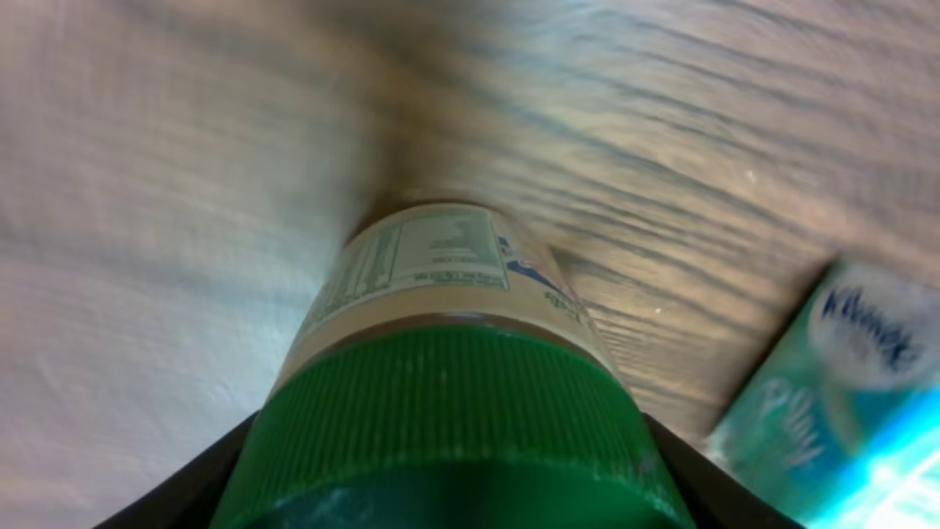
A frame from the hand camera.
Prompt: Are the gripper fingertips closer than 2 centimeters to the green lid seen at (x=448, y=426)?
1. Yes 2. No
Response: 2

